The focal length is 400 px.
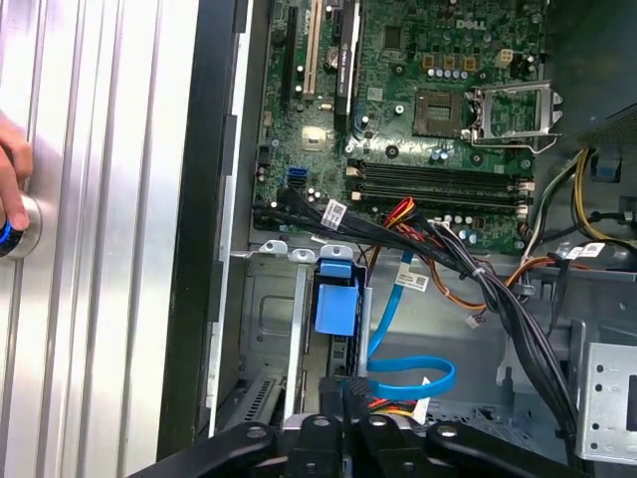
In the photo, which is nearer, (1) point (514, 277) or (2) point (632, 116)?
(2) point (632, 116)

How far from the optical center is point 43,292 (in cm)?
38.3

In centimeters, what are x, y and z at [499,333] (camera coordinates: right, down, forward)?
(16.8, 8.2, 36.1)

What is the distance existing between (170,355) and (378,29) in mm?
324

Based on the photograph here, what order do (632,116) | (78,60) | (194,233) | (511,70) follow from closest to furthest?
(194,233) < (632,116) < (511,70) < (78,60)

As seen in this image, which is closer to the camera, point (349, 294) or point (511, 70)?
point (349, 294)

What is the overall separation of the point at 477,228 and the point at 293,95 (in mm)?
202

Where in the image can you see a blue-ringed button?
[9,227]

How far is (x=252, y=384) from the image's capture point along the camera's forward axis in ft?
1.129

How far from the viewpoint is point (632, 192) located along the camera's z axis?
0.352 metres

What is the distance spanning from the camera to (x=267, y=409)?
28.5 centimetres

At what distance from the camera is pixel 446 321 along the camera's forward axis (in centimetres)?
36.3

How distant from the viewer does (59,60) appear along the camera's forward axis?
1.260 ft

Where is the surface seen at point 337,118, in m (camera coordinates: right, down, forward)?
(0.017, -0.095, 0.298)

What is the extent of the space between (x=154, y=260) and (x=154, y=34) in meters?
0.221

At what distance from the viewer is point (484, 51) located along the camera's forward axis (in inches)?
13.82

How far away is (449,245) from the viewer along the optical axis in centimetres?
29.8

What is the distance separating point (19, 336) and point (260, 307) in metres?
0.241
